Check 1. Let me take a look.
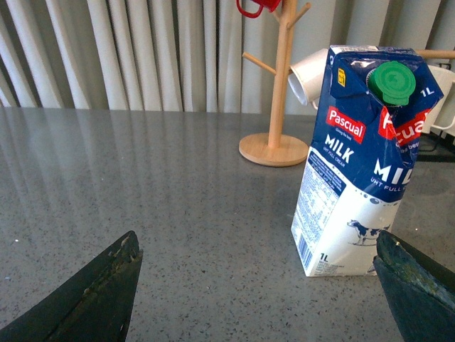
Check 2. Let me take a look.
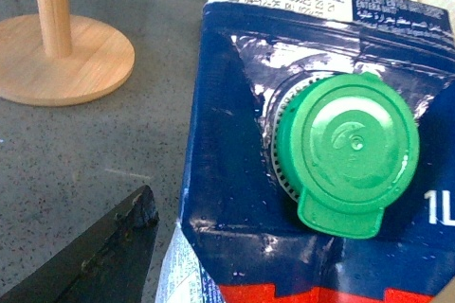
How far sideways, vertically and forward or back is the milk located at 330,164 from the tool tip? Right: 0.2 cm, then up: 2.4 cm, then back: 1.9 cm.
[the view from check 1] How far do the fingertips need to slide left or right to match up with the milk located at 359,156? Right: 9.3 cm.
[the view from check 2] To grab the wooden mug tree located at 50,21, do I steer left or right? Left.
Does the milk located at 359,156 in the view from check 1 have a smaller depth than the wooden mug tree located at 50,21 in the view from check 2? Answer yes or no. Yes.
